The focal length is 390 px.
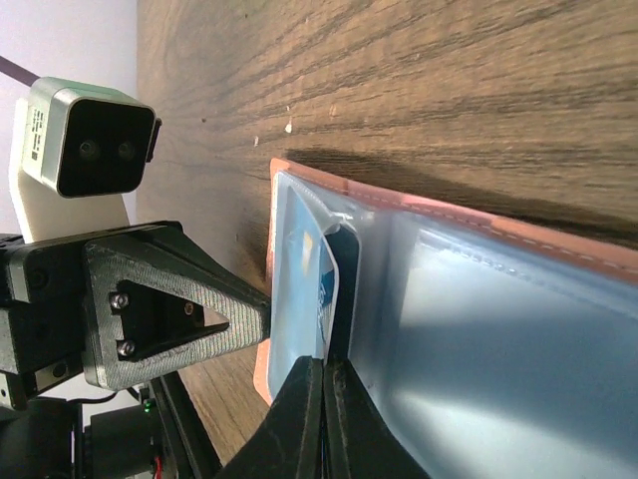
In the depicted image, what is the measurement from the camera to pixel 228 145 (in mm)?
216

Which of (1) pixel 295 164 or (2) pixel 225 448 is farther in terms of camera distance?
(2) pixel 225 448

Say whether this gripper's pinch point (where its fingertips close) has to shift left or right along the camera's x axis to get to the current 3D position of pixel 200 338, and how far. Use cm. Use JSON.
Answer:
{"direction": "left", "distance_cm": 4.9}

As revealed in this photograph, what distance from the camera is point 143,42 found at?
1.579 feet

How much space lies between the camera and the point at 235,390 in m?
0.216

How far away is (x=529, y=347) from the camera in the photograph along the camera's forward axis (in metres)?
0.062

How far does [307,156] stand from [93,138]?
0.089 m

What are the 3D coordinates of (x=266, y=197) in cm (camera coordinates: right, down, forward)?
(-2.2, -1.9, 17.4)

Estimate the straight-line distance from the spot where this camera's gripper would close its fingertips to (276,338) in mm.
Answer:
36

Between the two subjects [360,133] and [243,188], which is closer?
[360,133]

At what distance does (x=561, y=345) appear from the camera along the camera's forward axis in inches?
2.27

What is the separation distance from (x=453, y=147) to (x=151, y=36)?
1.494ft

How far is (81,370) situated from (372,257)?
6.08 inches

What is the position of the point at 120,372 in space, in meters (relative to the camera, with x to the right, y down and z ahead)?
(-0.084, 0.057, 0.164)

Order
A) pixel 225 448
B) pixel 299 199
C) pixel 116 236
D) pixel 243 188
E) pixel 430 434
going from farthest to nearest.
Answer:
pixel 225 448 > pixel 243 188 > pixel 116 236 > pixel 299 199 > pixel 430 434

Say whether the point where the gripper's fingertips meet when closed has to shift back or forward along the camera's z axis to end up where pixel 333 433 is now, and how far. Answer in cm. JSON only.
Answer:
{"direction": "back", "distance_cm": 3.2}

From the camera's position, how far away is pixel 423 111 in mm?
94

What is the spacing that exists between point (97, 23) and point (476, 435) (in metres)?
0.696

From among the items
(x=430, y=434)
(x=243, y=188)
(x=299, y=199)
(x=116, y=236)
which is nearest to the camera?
(x=430, y=434)

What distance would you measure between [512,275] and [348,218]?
4.0cm

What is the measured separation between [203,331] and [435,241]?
12.3 centimetres

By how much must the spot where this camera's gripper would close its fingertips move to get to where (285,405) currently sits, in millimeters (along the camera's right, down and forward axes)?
(-7, -5, -28)

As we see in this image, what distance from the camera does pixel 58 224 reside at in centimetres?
17.1

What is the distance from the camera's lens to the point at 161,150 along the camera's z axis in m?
0.388

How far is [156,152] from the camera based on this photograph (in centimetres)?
41.7

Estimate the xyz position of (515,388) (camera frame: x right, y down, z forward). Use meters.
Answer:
(0.033, 0.025, 0.064)
